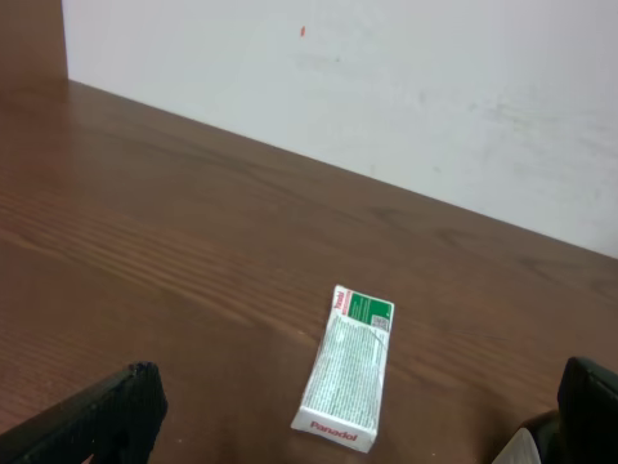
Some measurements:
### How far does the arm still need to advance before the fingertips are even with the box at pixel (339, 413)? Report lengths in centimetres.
10.6 cm

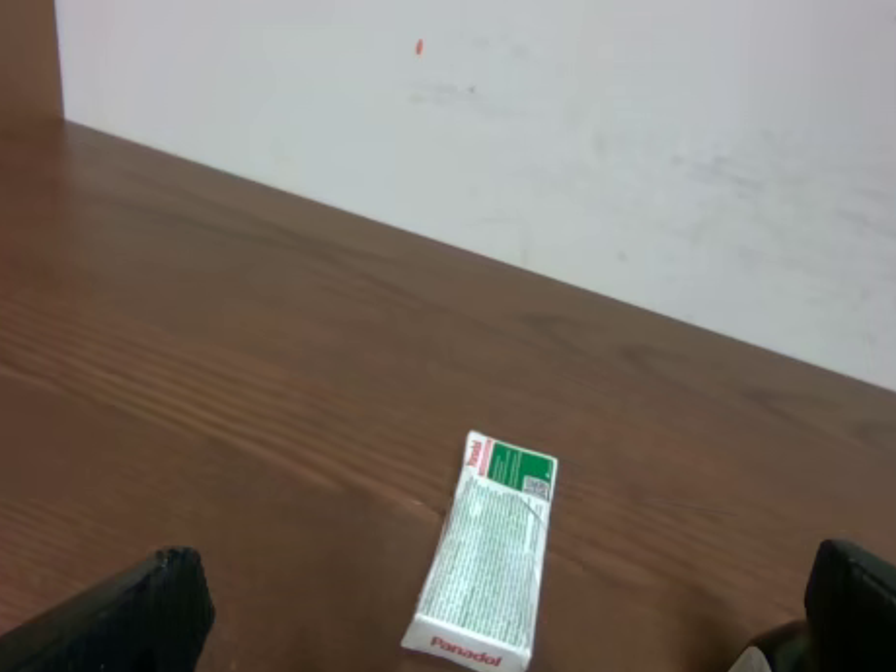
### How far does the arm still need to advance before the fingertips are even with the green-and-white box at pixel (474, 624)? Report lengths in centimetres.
10.6 cm

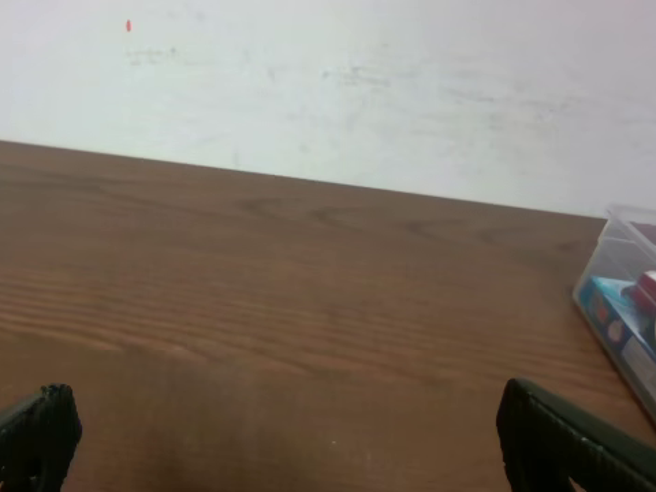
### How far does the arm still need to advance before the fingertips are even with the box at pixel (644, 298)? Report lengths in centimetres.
23.1 cm

